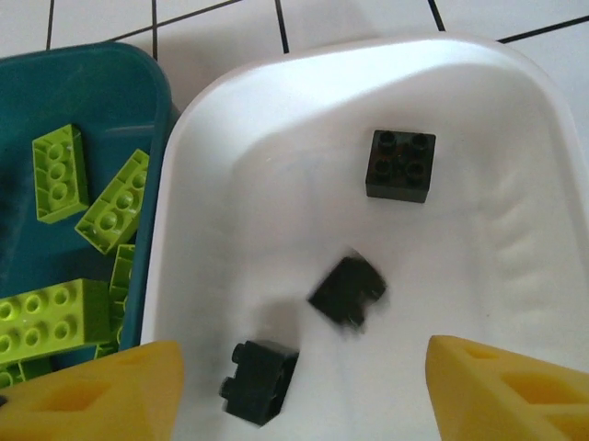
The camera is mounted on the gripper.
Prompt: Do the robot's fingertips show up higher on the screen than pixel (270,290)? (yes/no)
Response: No

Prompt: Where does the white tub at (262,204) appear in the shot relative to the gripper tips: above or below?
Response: Above

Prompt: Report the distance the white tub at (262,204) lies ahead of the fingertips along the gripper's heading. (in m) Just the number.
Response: 0.130

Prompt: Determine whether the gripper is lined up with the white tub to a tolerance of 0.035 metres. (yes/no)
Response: Yes

